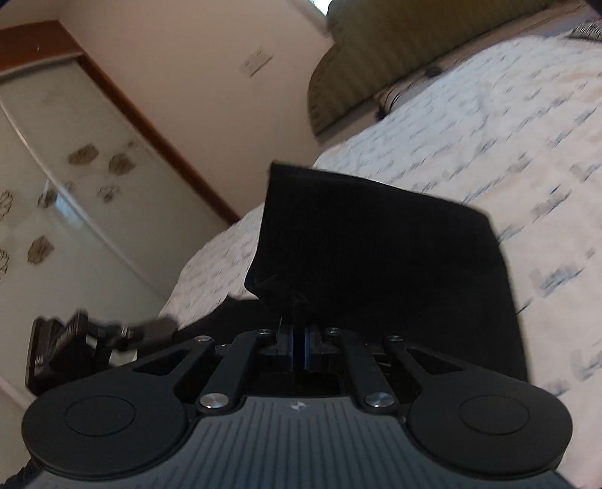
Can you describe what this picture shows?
A gripper is in front of a dark piece of fabric beside a bed with a white patterned cover, with a tilted view of a wall and pale decorated panels behind.
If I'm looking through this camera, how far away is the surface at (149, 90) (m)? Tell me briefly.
Seen from the camera, the surface at (149, 90) lies at a depth of 1.23 meters.
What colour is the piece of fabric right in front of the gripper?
Black
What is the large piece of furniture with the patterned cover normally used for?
It is normally used for sleeping or resting on.
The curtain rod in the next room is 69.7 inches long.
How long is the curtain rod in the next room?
The curtain rod in the next room is 69.7 inches long.
